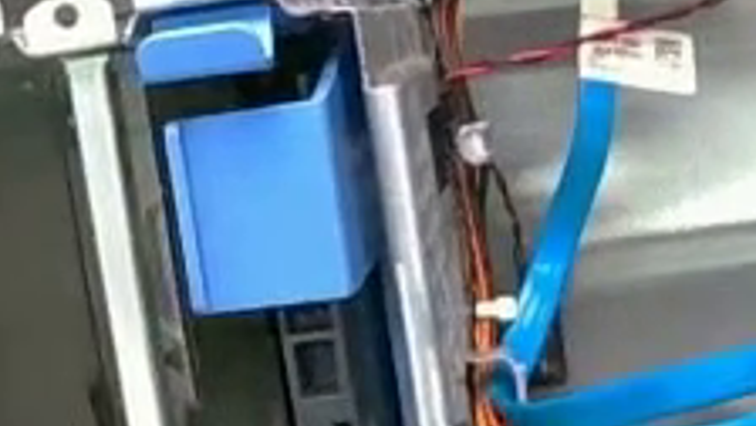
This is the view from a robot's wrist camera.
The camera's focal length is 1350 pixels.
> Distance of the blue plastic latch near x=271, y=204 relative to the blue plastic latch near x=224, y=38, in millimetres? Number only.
23
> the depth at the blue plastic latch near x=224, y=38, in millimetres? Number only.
168
